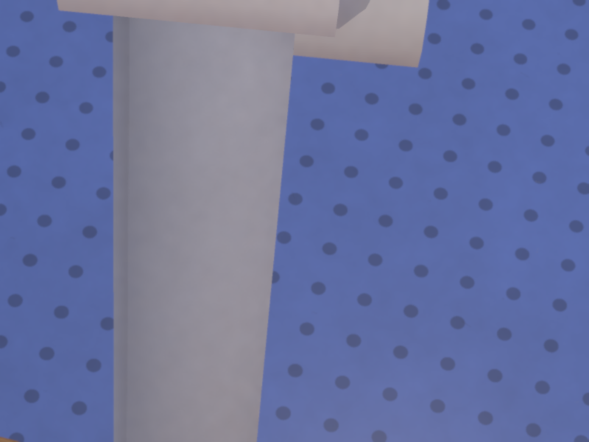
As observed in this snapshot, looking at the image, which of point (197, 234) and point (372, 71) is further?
point (372, 71)

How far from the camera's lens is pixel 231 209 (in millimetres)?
612

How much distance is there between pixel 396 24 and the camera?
0.71m

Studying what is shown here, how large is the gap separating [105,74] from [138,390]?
65.17 inches

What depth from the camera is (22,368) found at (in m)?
2.13

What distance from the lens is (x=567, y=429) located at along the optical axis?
213.0 cm

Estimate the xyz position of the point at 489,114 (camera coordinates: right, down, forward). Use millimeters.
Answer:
(219, -119, 2324)

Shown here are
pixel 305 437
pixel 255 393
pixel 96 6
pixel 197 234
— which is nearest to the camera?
pixel 96 6

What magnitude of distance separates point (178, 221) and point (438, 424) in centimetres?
153.6

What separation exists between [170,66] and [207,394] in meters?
0.16

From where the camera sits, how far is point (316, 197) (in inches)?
88.82

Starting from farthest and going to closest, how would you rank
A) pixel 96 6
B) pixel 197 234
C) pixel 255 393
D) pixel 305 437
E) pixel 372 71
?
pixel 372 71
pixel 305 437
pixel 255 393
pixel 197 234
pixel 96 6

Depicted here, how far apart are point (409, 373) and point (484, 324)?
3.93 inches

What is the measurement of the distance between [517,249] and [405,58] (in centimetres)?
152.7

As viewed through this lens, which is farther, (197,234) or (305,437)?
(305,437)

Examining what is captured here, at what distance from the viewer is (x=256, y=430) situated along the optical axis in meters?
0.73

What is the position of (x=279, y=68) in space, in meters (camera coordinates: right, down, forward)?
(-0.004, -0.043, 0.578)

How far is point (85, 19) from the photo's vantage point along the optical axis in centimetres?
236.0

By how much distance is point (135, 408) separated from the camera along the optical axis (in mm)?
700

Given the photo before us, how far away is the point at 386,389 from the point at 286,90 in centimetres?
156.4

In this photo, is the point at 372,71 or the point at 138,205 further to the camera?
the point at 372,71

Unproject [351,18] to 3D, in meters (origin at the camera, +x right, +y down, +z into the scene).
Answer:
(0.019, -0.069, 0.707)

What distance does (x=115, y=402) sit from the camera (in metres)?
0.72
